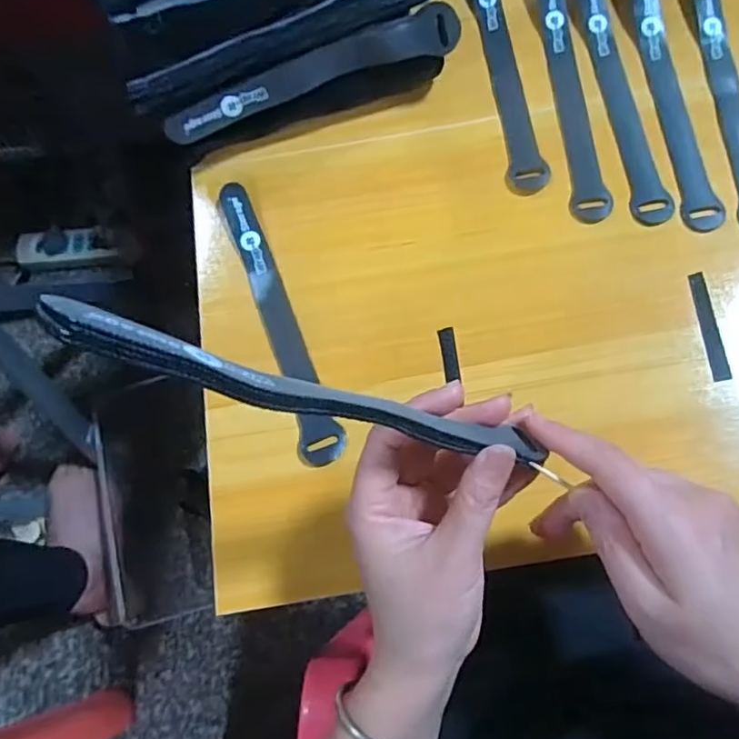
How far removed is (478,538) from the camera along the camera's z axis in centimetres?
24.5

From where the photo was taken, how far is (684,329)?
346 millimetres

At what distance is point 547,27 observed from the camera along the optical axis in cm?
43.9

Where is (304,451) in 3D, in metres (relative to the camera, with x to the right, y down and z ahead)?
(-0.037, 0.050, 0.367)

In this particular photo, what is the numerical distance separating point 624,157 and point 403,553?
1.027ft

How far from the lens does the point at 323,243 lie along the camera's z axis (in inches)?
16.31

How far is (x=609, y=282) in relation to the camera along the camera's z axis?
0.367m

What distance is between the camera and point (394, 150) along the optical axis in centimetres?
43.3

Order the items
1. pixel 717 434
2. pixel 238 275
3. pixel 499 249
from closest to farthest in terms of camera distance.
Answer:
pixel 717 434 < pixel 499 249 < pixel 238 275

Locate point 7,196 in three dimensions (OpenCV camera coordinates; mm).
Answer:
(-594, -286, 1104)

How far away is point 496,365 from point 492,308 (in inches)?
1.50

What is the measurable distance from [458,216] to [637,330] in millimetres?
142

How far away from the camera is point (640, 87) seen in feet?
1.343

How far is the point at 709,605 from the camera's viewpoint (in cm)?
20.8

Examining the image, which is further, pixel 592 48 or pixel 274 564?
pixel 592 48

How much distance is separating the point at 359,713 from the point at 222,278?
0.286 meters

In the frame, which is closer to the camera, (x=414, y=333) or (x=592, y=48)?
(x=414, y=333)

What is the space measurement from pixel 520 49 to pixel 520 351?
0.777 ft

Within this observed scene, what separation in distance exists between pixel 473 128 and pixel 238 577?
13.39 inches

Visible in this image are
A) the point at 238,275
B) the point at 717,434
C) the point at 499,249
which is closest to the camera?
the point at 717,434

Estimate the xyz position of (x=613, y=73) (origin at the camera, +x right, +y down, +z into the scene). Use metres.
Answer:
(0.179, -0.216, 0.417)

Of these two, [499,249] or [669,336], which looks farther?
[499,249]

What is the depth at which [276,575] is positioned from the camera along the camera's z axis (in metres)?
0.353
